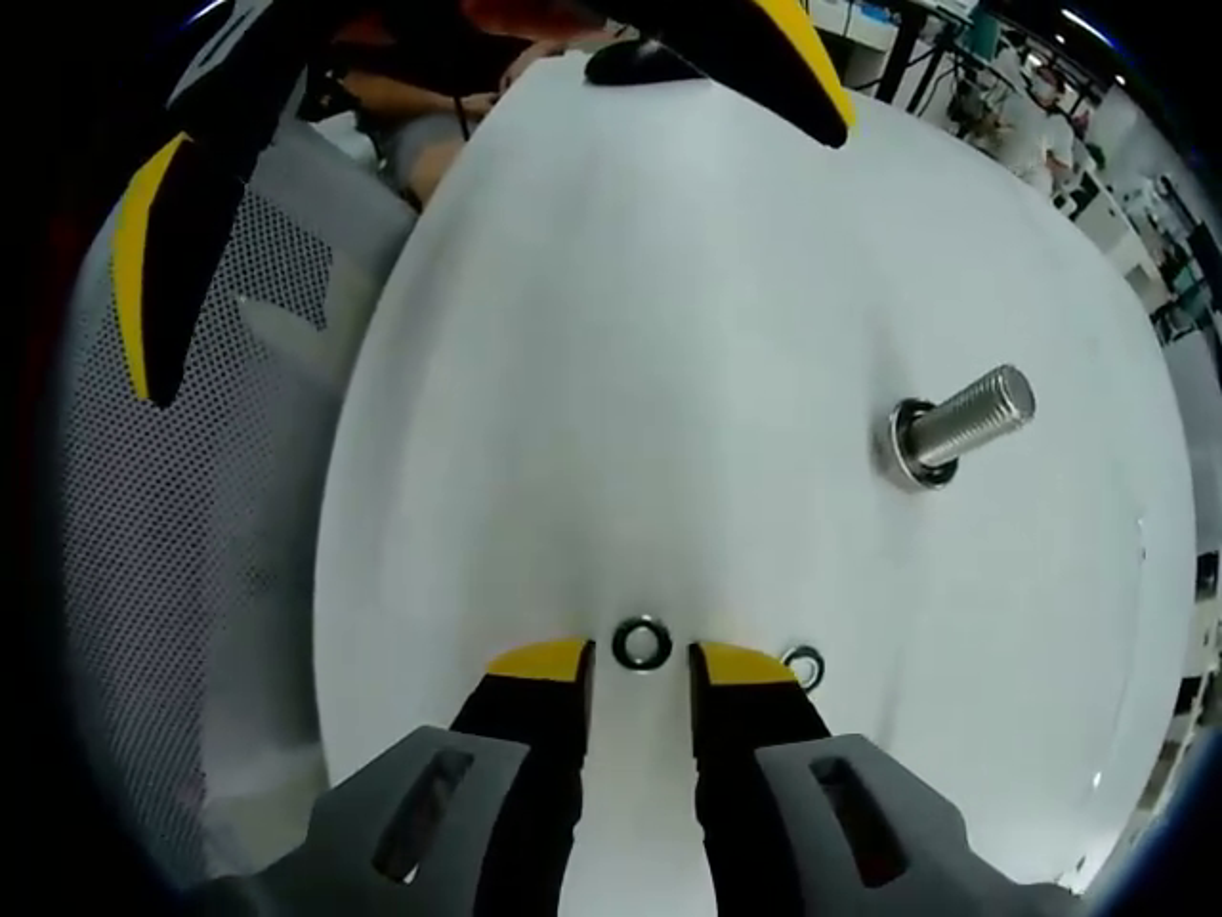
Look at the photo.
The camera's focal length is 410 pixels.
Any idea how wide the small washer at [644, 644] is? Around 0.019 m
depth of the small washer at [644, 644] Around 0.123 m
